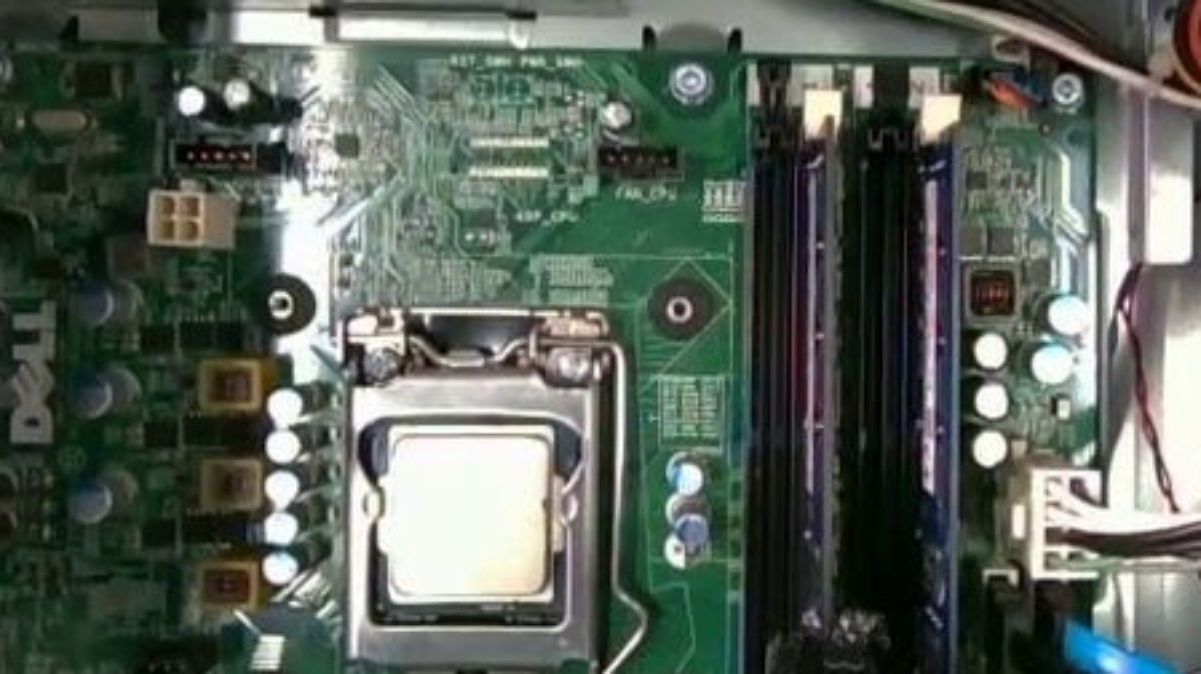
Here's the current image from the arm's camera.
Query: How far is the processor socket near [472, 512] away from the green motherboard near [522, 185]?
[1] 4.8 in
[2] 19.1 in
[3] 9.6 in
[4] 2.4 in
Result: [4]
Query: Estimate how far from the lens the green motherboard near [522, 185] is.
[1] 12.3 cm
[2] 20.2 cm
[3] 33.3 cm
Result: [2]
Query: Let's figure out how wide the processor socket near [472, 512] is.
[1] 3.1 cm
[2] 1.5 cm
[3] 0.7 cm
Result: [1]
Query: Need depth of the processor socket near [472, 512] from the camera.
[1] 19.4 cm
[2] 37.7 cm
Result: [1]
